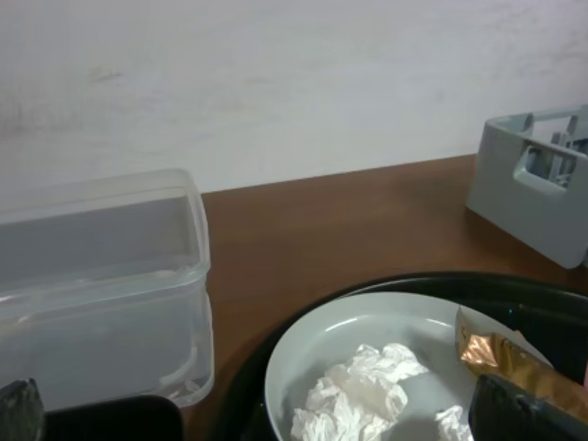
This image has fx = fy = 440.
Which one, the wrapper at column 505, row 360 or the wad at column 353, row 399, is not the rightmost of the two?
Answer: the wad
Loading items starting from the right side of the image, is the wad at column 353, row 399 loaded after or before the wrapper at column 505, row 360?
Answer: after
